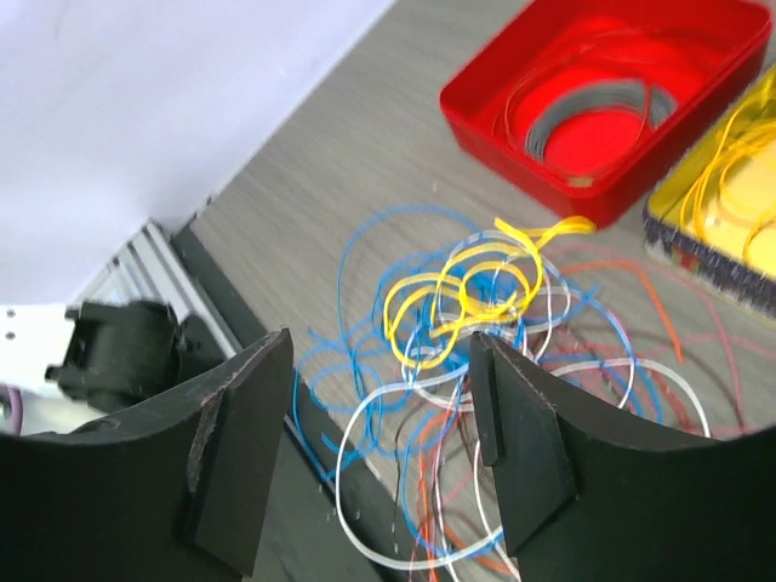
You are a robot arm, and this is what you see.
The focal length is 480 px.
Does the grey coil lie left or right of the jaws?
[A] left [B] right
B

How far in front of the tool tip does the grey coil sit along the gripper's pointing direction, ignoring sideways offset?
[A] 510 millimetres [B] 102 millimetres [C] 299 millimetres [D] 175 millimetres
C

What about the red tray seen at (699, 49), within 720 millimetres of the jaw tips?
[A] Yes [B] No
A

